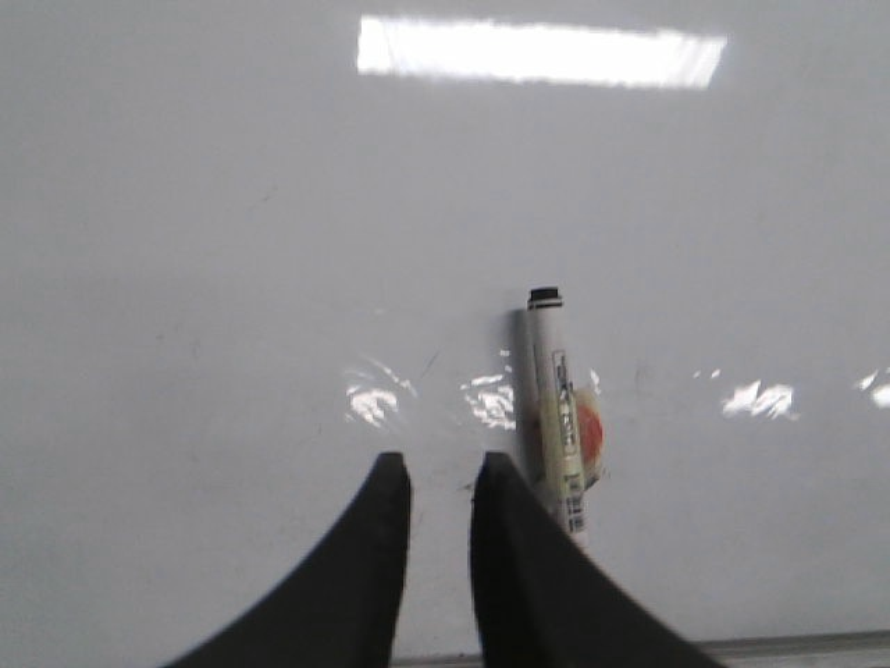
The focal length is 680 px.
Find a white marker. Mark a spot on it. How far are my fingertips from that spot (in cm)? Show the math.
Where the fingertips would meet: at (443, 501), depth ≈ 11.6 cm
White marker: at (563, 459), depth ≈ 28.6 cm
Ahead = object depth - fingertip depth = 28.6 - 11.6 = 17.0 cm
Right of the fingertips ≈ 5.0 cm
Down from the fingertips ≈ 3.1 cm
Total distance = sqrt(ahead^2 + right^2 + down^2) = sqrt(17.0^2 + 5.0^2 + 3.1^2) = 18.0 cm
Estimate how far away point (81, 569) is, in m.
0.262
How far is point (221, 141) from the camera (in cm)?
28.4
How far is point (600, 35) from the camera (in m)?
0.321
